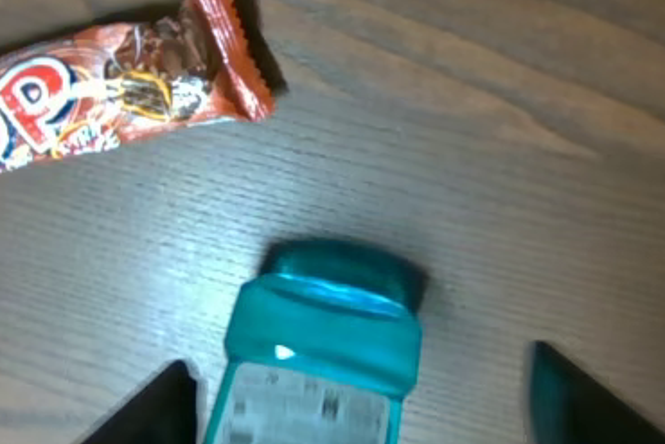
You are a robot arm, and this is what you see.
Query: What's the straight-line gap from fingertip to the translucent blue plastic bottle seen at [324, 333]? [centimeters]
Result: 12.5
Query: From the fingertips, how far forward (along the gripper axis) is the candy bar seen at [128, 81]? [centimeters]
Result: 14.0
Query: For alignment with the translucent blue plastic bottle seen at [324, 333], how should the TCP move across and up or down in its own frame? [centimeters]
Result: left: 0.8 and down: 6.9
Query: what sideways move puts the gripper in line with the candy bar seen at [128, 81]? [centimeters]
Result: left: 8.1
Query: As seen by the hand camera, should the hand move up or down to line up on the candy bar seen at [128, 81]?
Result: up
